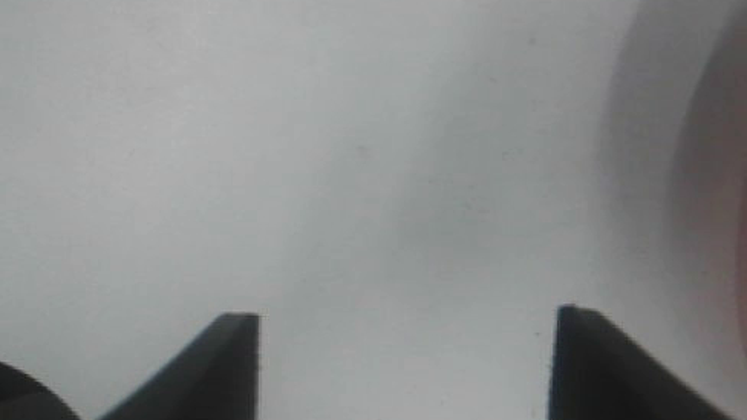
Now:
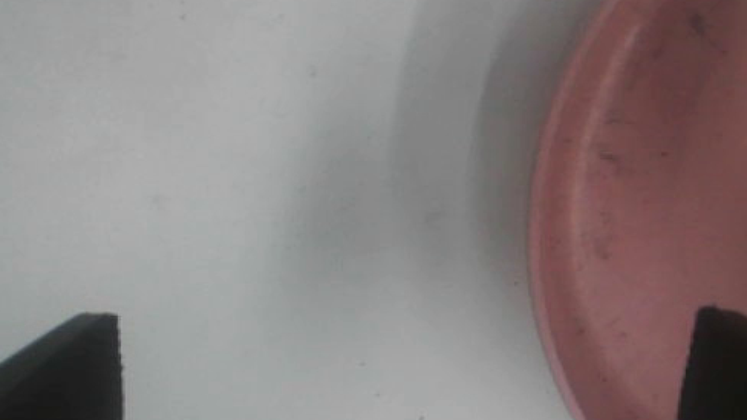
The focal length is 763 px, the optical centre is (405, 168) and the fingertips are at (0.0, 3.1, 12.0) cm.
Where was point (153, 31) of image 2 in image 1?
out of view
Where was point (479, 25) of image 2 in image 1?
[710, 7]
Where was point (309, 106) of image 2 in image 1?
[525, 73]
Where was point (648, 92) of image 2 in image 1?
out of view
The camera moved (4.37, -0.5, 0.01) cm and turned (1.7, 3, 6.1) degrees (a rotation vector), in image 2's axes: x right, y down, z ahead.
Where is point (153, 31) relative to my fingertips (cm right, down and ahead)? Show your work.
Same point in image 1: out of view, so can't triangulate
Depth ≈ 19.7 cm
Right of the camera = (x − centre x) × depth ÷ focal length = (153 − 405) × 19.7 ÷ 763 = -6.5 cm
Down from the camera = (y − centre y) × depth ÷ focal length = (31 − 168) × 19.7 ÷ 763 = -3.5 cm
From the fingertips = (right, down, depth) − fingertips = (-6.5, -3.5, 19.7) − (0.0, 3.1, 12.0) = (-6.5, -6.6, 7.7) cm
Would the fingertips close on that exact spot? no
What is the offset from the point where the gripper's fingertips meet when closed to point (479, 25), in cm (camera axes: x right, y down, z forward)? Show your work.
Same point in image 1: (710, 7)
Lens distortion: small
Corrected for the turn = (710, 7) rotated by (-1.7, -3, -6.1) degrees = (646, 5)
Parallax in x = 646 − 479 = 167 px
Pixels from centre = 646 − 405 = 241 px
Depth = (focal length × move right − pixels from centre × move ahead) ÷ parallax = (763 × 4.37 − 241 × 0.01) ÷ 167 = (3334.31 − 2.41) ÷ 167 = 3331.9 ÷ 167 = 20.0 cm
Right of the camera = (x − centre x) × depth ÷ focal length = (479 − 405) × 20.0 ÷ 763 = 1.9 cm
Down from the camera = (y − centre y) × depth ÷ focal length = (25 − 168) × 20.0 ÷ 763 = -3.7 cm
From the fingertips = (right, down, depth) − fingertips = (1.9, -3.7, 20.0) − (0.0, 3.1, 12.0) = (1.9, -6.8, 8.0) cm
Would the fingertips close on that exact spot? no
